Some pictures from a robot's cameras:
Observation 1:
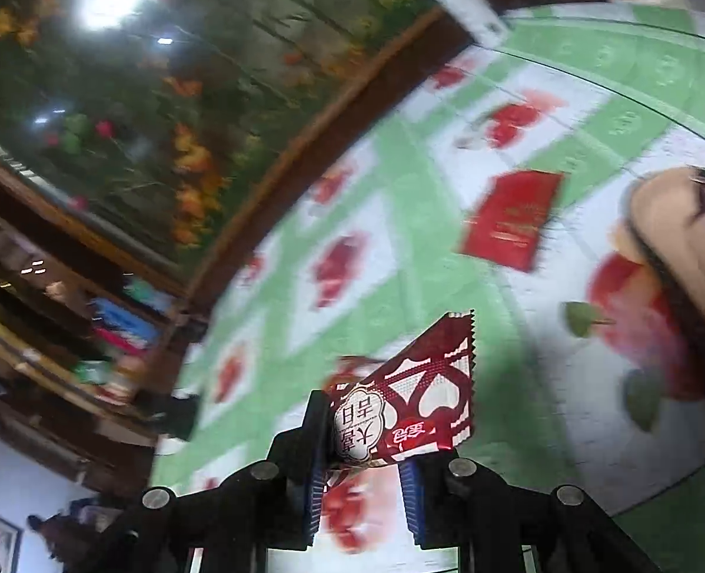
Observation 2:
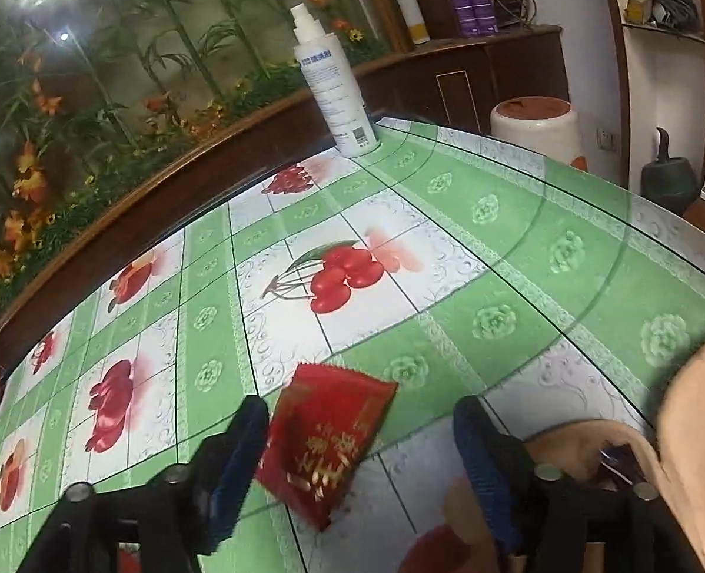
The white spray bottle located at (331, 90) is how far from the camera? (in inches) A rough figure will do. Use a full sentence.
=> The range from the camera to the white spray bottle located at (331, 90) is 12 inches.
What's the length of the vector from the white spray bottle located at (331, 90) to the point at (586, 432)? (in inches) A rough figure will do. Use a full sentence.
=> The distance of the white spray bottle located at (331, 90) from the point at (586, 432) is about 13 inches.
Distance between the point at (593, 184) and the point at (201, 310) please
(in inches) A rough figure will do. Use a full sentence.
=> The distance separating the point at (593, 184) and the point at (201, 310) is roughly 11 inches.
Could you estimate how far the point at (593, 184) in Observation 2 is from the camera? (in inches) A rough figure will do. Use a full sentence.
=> The camera is separated from the point at (593, 184) in Observation 2 by 5 inches.
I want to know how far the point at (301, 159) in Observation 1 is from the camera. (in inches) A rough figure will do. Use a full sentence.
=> The camera depth at the point at (301, 159) in Observation 1 is 44 inches.
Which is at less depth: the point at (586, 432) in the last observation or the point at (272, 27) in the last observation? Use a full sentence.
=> Between the point at (586, 432) in the last observation and the point at (272, 27) in the last observation, the one that comes first in depth is the point at (586, 432) in the last observation.
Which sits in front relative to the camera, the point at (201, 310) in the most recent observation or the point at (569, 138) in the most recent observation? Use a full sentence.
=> Out of the point at (201, 310) in the most recent observation and the point at (569, 138) in the most recent observation, closest to the camera is the point at (201, 310) in the most recent observation.
